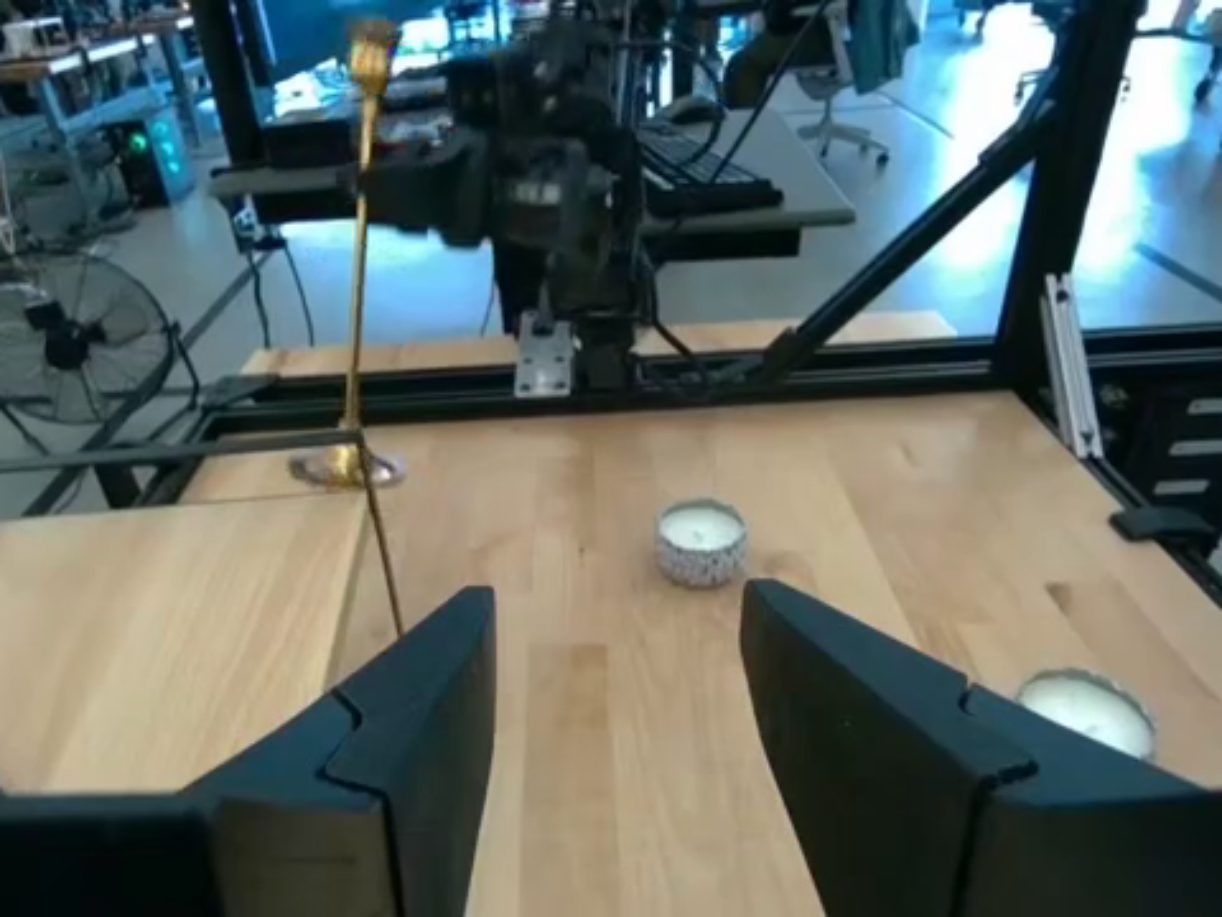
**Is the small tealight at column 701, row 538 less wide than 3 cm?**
No

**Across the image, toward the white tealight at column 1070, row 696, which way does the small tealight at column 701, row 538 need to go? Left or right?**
Right

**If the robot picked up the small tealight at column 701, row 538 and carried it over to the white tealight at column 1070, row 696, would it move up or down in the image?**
Down

